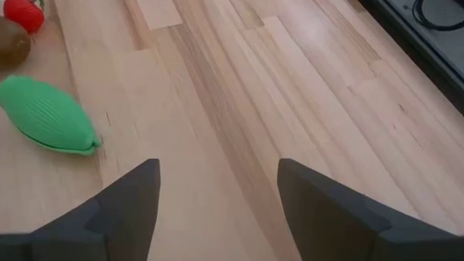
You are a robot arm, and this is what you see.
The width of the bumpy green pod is 46 millimetres.
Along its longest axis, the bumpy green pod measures 90 millimetres.
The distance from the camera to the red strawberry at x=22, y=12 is 303 millimetres.
